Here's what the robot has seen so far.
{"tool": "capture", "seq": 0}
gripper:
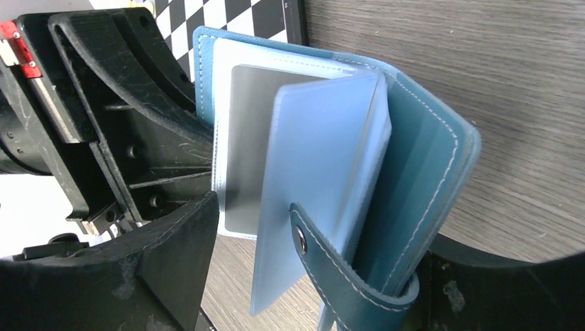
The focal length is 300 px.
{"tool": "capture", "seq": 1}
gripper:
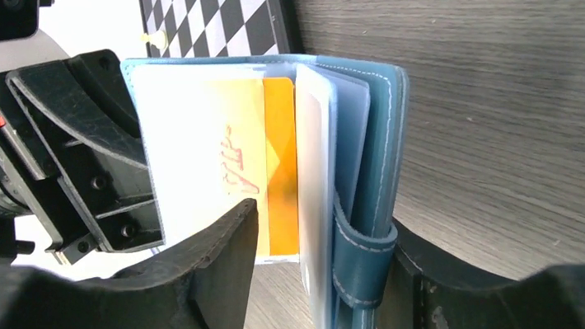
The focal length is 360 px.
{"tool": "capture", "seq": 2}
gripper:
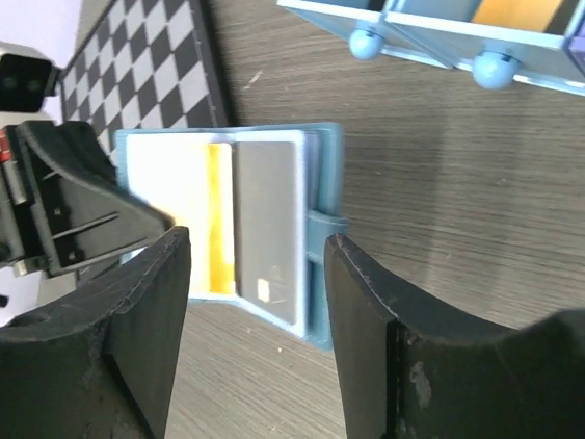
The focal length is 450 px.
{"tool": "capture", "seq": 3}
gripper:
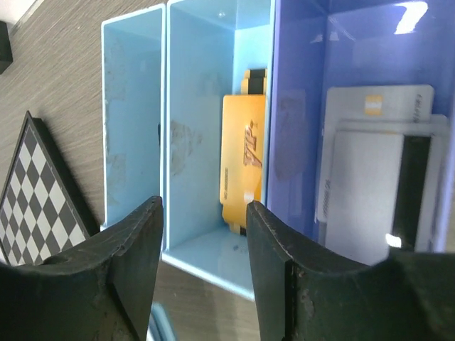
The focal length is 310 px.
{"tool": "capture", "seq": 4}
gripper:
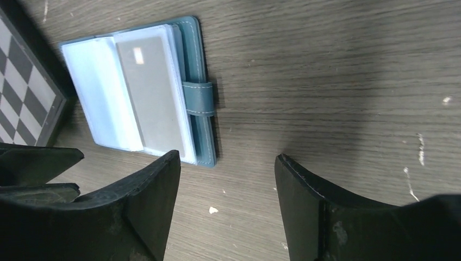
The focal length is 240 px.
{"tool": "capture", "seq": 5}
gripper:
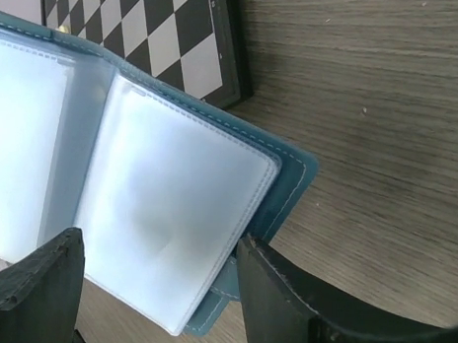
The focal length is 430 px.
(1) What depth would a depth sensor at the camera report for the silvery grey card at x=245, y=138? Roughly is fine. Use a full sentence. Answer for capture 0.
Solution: The silvery grey card at x=245, y=138 appears at a camera distance of 5 inches.
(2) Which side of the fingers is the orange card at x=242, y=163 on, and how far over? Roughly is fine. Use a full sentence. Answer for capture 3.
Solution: The sideways correction needed to align the end effector with the orange card at x=242, y=163 is 1 inch to the right.
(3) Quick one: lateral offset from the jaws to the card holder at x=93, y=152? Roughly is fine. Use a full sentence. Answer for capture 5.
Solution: The left/right gap between the gripper fingers and the card holder at x=93, y=152 measures 1 inch to the left.
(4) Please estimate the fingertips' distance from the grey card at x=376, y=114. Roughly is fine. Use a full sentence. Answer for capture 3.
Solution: Measured at the fingertips, my distance to the grey card at x=376, y=114 is 4 inches.
